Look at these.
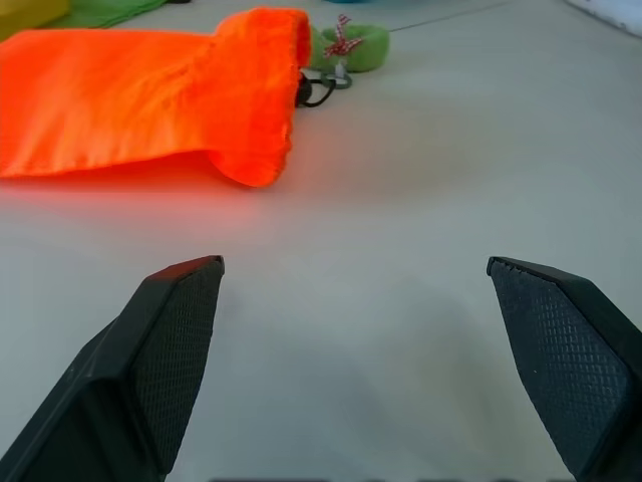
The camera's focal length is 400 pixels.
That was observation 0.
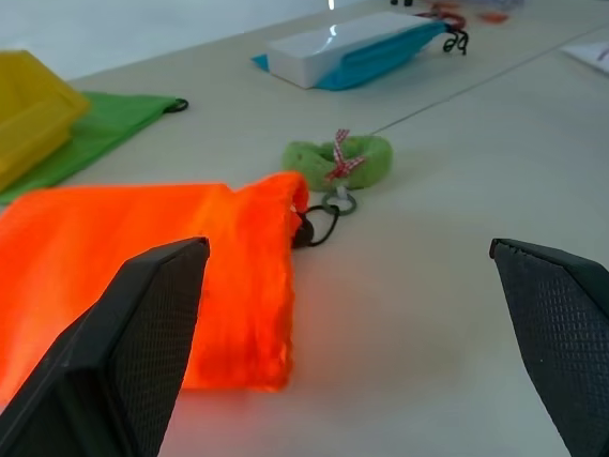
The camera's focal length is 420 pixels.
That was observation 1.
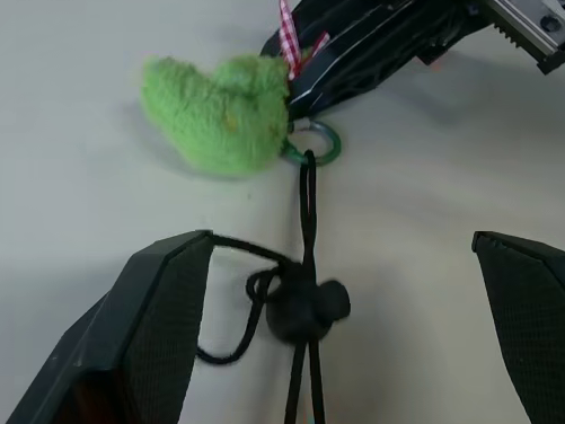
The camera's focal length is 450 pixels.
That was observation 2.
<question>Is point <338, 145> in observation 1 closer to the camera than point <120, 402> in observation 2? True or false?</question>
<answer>False</answer>
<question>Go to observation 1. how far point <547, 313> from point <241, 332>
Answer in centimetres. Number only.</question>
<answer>10.9</answer>
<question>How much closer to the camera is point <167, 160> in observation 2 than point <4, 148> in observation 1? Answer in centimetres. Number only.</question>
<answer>14.9</answer>
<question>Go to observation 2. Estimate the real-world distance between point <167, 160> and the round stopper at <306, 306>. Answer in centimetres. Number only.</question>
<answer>7.6</answer>
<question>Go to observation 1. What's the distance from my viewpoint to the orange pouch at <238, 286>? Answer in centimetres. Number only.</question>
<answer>17.0</answer>
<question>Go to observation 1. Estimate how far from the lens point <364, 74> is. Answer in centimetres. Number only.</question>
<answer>46.1</answer>
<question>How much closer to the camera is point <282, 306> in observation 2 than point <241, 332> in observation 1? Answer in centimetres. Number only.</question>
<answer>4.7</answer>
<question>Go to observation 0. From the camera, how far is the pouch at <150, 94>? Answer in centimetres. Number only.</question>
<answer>18.1</answer>
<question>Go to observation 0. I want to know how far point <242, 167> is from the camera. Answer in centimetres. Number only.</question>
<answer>17.4</answer>
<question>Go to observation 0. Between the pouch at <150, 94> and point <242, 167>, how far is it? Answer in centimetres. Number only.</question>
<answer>5.7</answer>
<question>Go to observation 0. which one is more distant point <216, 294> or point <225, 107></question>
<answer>point <225, 107></answer>
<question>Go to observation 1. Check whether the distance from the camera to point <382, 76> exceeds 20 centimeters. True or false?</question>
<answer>True</answer>
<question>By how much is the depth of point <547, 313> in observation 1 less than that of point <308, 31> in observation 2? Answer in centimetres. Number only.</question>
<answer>7.5</answer>
